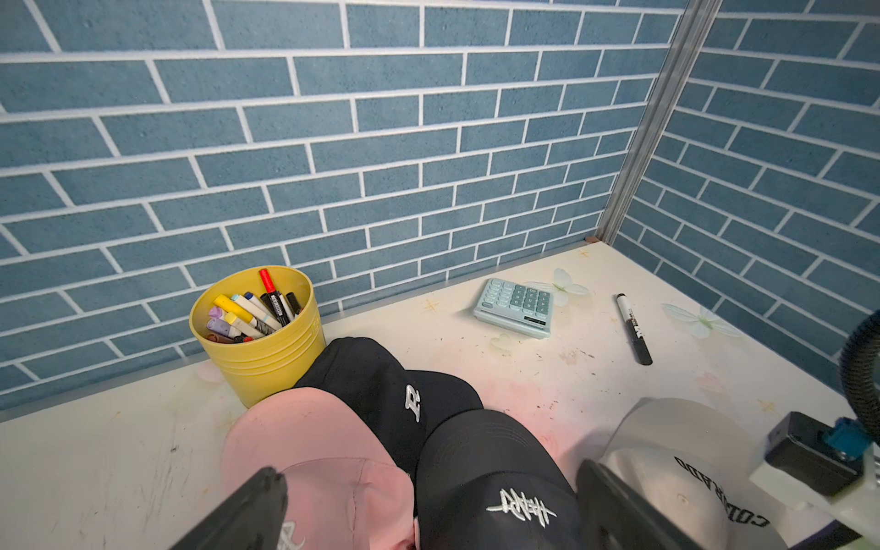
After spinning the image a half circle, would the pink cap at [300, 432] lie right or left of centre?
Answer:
Right.
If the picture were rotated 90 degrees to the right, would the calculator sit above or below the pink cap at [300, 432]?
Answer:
Below.
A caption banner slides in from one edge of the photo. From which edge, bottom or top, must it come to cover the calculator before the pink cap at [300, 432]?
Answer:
Top.
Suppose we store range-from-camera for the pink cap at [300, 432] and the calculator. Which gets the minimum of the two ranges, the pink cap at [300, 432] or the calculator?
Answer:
The pink cap.
